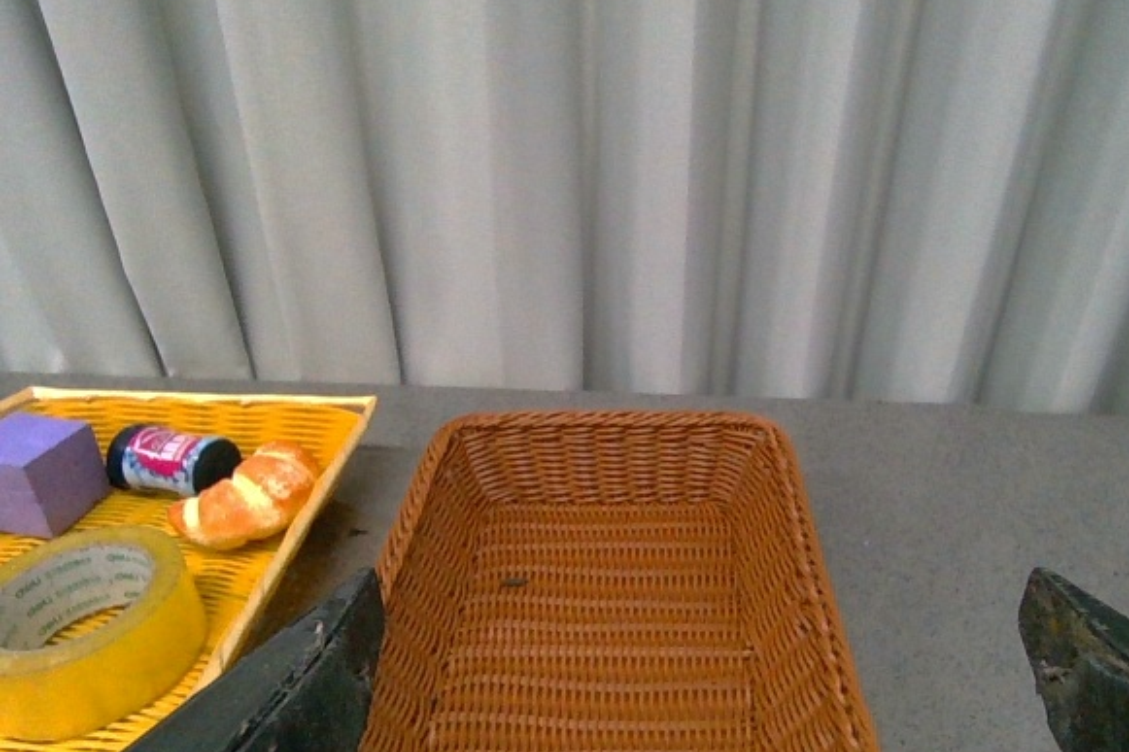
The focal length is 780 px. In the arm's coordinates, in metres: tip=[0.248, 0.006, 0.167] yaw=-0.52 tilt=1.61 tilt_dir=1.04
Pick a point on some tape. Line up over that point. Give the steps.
Tape: pixel (63, 690)
Spot straight below the gripper: below the picture
Gap right in the picture ≈ -0.289 m
Gap up in the picture ≈ 0.194 m
Picture right, in the arm's axes = (cos(yaw), sin(yaw)) = (cos(-0.52), sin(-0.52)) = (0.868, -0.497)
Picture up, in the arm's axes = (-sin(yaw), cos(yaw)) = (0.497, 0.868)
Move = gap right × picture right + gap up × picture up = -0.289 × (0.868, -0.497) + 0.194 × (0.497, 0.868) = (-0.154, 0.312) m
Goal = tip + move = (0.248, 0.006) + (-0.154, 0.312) = (0.094, 0.318) m
Length of the move = √((-0.154)² + 0.312²) = 0.348 m
Already lined up (within 0.02 m)? 0.348 ≥ 0.02, so no
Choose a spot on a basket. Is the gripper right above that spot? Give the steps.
Basket: pixel (618, 686)
Spot straight below the gripper: below the picture
Gap right in the picture ≈ -0.014 m
Gap up in the picture ≈ 0.221 m
Picture right, in the arm's axes = (cos(yaw), sin(yaw)) = (cos(-0.52), sin(-0.52)) = (0.868, -0.497)
Picture up, in the arm's axes = (-sin(yaw), cos(yaw)) = (0.497, 0.868)
Move = gap right × picture right + gap up × picture up = -0.014 × (0.868, -0.497) + 0.221 × (0.497, 0.868) = (0.098, 0.199) m
Goal = tip + move = (0.248, 0.006) + (0.098, 0.199) = (0.346, 0.205) m
Length of the move = √(0.098² + 0.199²) = 0.222 m
Lined up (within 0.02 m)? 0.222 ≥ 0.02, so no
